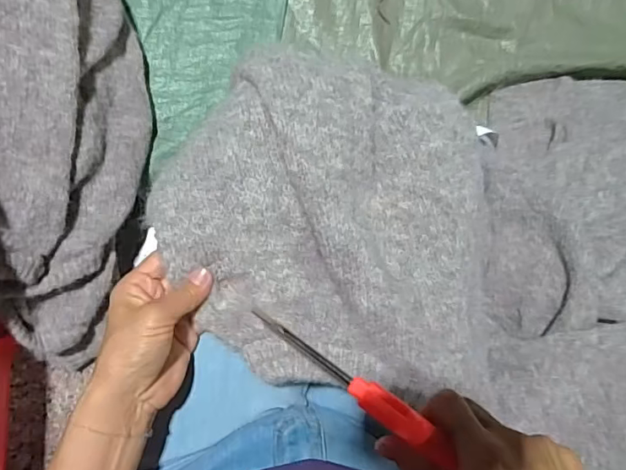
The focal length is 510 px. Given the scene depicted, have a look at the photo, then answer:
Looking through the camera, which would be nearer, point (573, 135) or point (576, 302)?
point (576, 302)

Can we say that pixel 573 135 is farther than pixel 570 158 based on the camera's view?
Yes

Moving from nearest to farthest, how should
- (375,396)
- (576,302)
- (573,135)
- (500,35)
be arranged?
(375,396), (576,302), (573,135), (500,35)

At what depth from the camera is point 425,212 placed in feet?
1.40

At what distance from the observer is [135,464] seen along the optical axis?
354 millimetres

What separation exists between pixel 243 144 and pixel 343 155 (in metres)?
0.08

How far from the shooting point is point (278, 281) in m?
0.41

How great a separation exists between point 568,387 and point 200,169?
0.50 m

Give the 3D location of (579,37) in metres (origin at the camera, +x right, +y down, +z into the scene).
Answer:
(0.448, -0.330, 0.919)

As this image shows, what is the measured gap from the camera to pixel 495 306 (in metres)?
0.68

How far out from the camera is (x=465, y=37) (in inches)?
35.44

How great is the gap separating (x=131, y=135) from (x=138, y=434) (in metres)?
0.50

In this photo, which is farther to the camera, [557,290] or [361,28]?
[361,28]

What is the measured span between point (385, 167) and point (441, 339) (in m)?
0.15

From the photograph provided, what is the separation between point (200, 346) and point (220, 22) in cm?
60.2

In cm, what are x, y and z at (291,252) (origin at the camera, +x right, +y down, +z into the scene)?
(-1.8, 1.5, 40.9)

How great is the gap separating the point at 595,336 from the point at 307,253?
1.299ft

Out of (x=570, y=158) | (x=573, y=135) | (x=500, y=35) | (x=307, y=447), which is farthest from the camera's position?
(x=500, y=35)

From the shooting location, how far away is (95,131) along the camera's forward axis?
2.250ft

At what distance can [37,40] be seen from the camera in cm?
63.1

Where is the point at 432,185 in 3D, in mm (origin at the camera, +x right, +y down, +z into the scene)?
(96, -39, 430)

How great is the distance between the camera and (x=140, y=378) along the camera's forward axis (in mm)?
346

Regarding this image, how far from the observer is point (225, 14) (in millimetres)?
838
